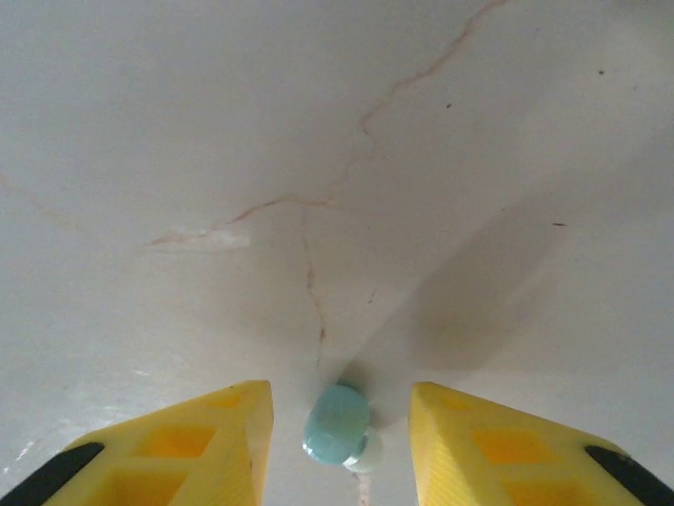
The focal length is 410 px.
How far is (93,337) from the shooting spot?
11.2 centimetres

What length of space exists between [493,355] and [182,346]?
0.256 feet

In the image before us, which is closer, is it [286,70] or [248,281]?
[286,70]

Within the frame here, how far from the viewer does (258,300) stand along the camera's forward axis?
3.82 inches

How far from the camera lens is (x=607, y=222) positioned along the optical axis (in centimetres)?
7.5

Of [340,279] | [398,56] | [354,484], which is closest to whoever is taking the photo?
[398,56]

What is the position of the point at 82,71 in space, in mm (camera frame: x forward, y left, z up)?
(75, 46, 33)

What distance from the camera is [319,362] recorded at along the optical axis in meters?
0.104

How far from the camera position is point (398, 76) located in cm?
6.8

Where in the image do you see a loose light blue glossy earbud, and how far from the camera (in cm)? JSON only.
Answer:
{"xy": [337, 422], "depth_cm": 10.1}

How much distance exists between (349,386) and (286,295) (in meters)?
0.031

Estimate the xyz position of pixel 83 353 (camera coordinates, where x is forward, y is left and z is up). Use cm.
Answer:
(11.7, 7.1, -2.9)

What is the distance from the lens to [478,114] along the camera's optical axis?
6.9 cm

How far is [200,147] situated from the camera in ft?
0.260

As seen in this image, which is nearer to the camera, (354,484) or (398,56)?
(398,56)

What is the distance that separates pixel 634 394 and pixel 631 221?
0.047m

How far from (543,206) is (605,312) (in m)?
0.029

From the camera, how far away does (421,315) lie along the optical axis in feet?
0.303
